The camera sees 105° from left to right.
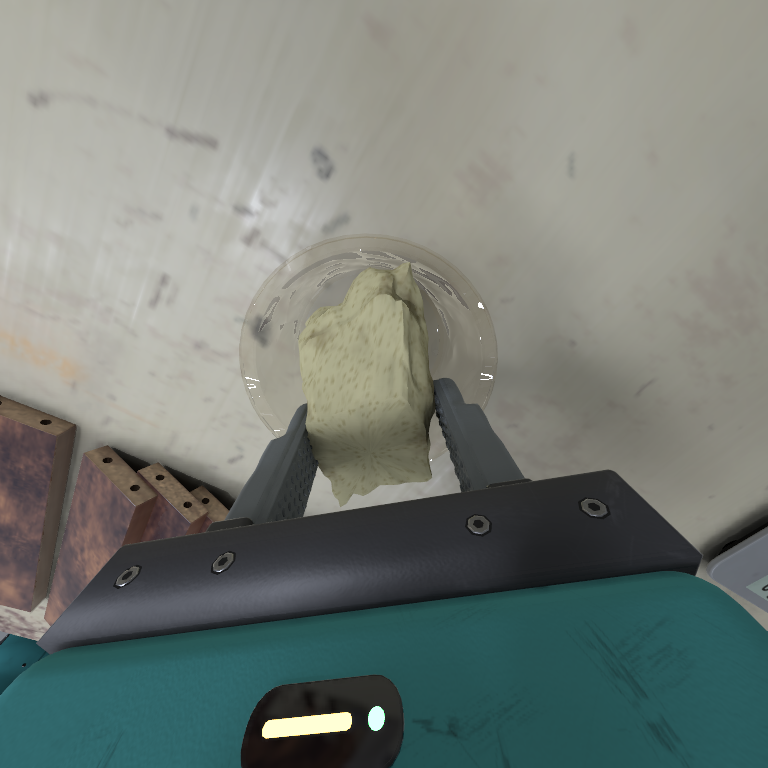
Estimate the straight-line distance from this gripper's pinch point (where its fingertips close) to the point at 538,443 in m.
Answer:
0.158

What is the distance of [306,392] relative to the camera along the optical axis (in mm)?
127

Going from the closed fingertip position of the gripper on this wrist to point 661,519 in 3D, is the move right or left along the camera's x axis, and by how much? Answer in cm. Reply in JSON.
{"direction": "right", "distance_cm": 4.9}

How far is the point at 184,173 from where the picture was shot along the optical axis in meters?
0.160

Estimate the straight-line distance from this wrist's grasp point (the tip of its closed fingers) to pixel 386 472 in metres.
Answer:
0.034

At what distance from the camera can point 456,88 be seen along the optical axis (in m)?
0.147

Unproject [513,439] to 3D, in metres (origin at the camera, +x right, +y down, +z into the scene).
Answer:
(0.104, 0.044, 0.236)

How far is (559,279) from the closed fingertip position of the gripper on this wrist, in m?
0.142

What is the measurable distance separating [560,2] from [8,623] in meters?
0.698

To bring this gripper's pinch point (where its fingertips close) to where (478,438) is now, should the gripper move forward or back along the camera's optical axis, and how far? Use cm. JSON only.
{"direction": "back", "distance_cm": 5.5}

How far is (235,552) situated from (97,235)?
0.703 feet

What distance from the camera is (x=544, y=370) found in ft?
0.695

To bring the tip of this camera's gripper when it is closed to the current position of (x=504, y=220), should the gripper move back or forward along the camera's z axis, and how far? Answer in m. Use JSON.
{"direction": "forward", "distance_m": 0.020}

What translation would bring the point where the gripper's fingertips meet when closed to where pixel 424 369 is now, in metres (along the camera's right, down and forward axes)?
(0.021, -0.019, -0.022)

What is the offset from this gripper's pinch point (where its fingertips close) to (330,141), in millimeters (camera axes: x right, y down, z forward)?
(-25, -140, 3)

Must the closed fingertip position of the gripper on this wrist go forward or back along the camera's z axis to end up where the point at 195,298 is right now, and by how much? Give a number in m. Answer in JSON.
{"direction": "forward", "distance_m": 0.035}

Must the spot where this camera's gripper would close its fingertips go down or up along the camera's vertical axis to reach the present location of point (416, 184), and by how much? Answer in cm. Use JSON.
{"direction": "up", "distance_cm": 12.3}

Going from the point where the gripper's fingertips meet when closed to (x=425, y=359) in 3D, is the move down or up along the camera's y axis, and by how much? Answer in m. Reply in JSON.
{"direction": "up", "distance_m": 0.023}

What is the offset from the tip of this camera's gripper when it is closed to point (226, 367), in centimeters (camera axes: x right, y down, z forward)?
(-10.7, -2.4, 5.5)

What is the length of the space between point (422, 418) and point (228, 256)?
152 mm
